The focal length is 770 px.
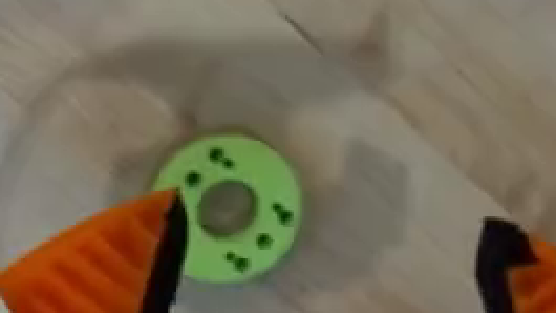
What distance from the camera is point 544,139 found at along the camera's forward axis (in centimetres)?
50.6

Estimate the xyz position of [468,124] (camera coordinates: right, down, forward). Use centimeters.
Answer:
(12.4, -2.0, 49.4)

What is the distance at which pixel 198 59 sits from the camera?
458mm

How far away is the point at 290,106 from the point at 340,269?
0.110 metres

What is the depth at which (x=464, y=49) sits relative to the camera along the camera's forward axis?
0.488m

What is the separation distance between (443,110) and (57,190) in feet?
0.793

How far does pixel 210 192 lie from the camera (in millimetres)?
460

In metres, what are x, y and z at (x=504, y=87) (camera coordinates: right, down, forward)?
(0.148, -0.045, 0.497)

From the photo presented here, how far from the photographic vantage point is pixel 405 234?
494 millimetres

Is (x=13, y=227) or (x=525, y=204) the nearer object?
(x=13, y=227)

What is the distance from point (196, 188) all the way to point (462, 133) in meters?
0.177

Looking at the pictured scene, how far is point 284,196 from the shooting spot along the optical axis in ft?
1.495

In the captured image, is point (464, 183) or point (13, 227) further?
point (464, 183)

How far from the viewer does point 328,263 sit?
486 mm

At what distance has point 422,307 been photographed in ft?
1.646

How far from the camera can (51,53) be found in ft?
1.452

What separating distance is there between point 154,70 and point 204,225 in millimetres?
95

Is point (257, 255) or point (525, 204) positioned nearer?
point (257, 255)

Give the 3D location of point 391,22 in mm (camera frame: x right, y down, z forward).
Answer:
(71, -83, 478)

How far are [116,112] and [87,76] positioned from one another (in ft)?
0.084

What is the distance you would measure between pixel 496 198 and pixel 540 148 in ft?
0.148
